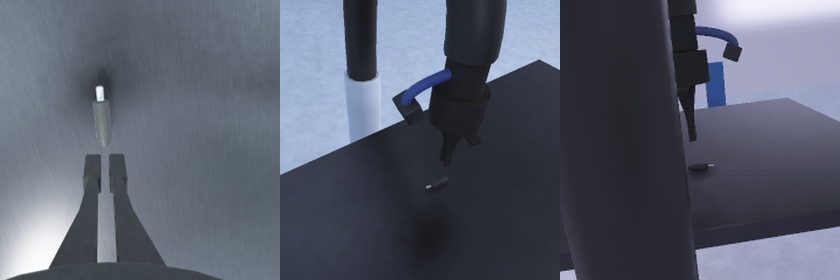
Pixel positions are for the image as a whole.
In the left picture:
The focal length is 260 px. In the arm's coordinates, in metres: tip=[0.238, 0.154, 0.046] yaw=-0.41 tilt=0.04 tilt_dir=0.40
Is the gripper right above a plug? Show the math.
Plug: pixel (102, 118)
Where the gripper would land: (102, 130)
Gap right in the image ≈ 0.000 m
Gap up in the image ≈ 0.010 m
Image right, in the arm's axes = (cos(yaw), sin(yaw)) = (cos(-0.41), sin(-0.41)) = (0.917, -0.399)
Image up, in the arm's axes = (-sin(yaw), cos(yaw)) = (0.399, 0.917)
Move = gap right × image right + gap up × image up = 0.000 × (0.917, -0.399) + 0.010 × (0.399, 0.917) = (0.004, 0.009) m
New position = tip + move = (0.238, 0.154) + (0.004, 0.009) = (0.242, 0.163) m
Distance to move = √(0.004² + 0.009²) = 0.010 m
Lined up (within 0.02 m)? 0.010 < 0.02, so yes
